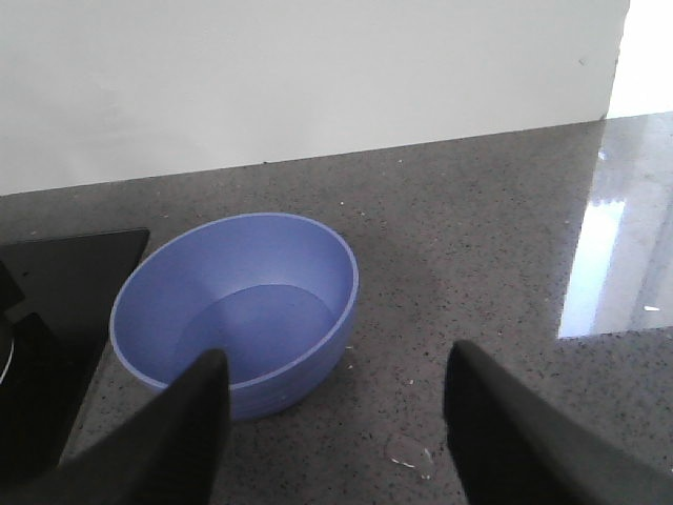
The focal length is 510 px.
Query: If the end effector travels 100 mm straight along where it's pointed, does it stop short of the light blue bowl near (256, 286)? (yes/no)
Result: yes
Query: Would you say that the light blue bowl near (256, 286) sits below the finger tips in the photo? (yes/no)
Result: no
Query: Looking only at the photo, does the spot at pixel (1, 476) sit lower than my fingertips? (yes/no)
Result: yes
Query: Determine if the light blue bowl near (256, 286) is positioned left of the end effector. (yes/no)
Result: yes
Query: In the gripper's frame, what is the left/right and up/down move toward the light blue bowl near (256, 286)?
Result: left: 62 mm, down: 101 mm
